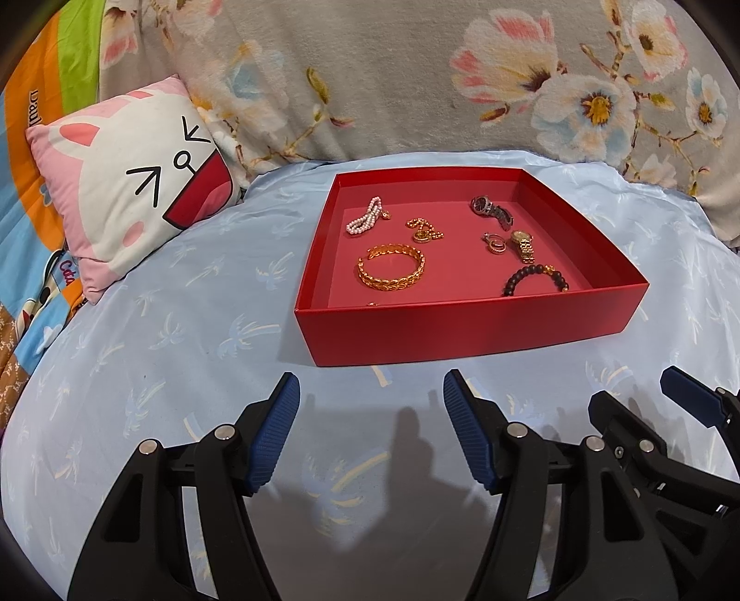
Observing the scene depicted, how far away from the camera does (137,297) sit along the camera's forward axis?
25.9cm

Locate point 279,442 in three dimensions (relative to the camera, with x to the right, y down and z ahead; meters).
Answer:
(-0.032, 0.050, 0.087)

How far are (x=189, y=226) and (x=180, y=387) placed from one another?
0.35 metres

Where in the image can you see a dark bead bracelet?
(533, 279)

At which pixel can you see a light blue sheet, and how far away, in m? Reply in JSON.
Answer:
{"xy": [153, 351], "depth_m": 0.192}

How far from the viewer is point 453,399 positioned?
0.10 m

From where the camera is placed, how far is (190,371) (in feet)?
0.57

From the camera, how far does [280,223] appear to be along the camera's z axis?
13.32 inches

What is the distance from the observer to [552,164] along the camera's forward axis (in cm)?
37.4

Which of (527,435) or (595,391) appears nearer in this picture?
(527,435)

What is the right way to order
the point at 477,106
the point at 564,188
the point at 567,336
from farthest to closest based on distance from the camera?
1. the point at 477,106
2. the point at 564,188
3. the point at 567,336

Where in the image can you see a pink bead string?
(365, 222)

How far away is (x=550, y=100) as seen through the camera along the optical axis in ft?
1.00

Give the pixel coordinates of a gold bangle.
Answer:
(391,273)

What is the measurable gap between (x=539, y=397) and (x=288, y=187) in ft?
1.30

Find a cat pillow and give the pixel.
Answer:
(124, 184)

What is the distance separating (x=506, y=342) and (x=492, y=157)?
37.4cm

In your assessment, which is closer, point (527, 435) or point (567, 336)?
point (527, 435)

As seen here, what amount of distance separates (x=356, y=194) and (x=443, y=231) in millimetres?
121

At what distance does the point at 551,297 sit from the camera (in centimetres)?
13.4

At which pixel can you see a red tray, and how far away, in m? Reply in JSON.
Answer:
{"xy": [467, 331], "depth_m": 0.151}

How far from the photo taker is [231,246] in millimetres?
313

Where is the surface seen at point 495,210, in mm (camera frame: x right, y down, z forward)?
(147, -106, 300)
